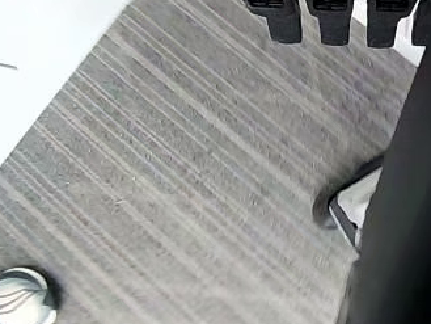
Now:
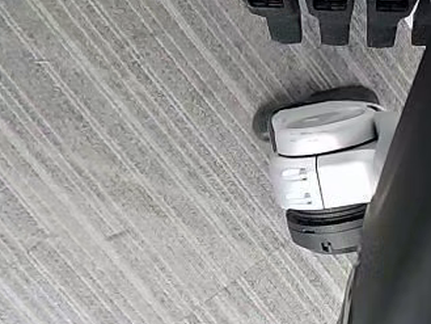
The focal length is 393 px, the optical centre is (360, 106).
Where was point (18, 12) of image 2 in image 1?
[95, 163]
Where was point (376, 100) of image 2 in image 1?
hidden
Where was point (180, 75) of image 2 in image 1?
[238, 182]
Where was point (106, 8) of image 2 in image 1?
[166, 140]
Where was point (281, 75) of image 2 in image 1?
[328, 159]
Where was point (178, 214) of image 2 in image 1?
[261, 320]
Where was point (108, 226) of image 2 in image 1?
out of view
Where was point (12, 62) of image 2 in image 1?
[95, 208]
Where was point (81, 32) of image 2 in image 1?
[149, 166]
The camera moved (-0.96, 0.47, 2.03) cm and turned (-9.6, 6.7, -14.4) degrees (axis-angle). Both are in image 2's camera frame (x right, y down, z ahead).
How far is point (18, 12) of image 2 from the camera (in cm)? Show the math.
Match in image 1: (95, 163)
Lens distortion: small
With the camera's turn undone = (95, 163) rotated by (9.6, -6.7, 14.4) degrees = (23, 19)
Shift in y = 19 - 12 = 7 px, too small to triangulate
Estimated depth ≈ 57.6 cm
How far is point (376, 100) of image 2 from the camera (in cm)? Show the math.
Match in image 1: hidden, so can't triangulate
Estimated depth ≈ 59.9 cm
